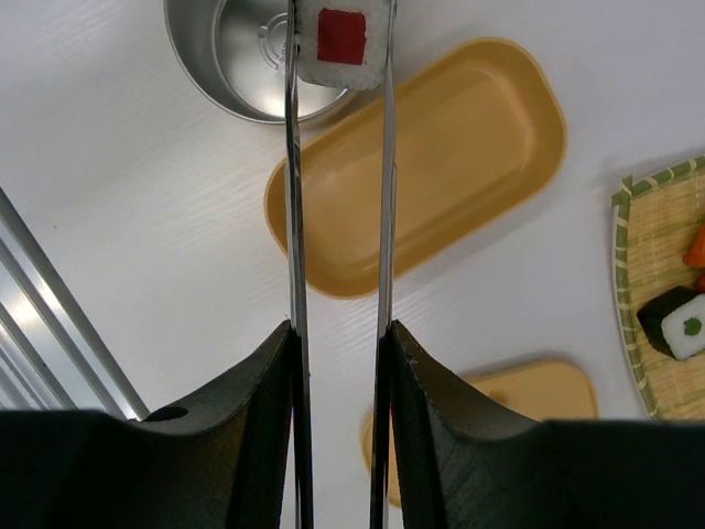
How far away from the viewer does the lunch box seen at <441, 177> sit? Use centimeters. 30.1 cm
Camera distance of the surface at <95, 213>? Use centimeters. 30.7 cm
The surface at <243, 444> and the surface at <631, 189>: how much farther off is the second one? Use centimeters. 21.0 cm
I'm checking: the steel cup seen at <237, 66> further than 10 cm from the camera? Yes
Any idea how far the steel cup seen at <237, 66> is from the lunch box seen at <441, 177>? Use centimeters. 15.5 cm
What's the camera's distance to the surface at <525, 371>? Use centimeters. 33.0 cm
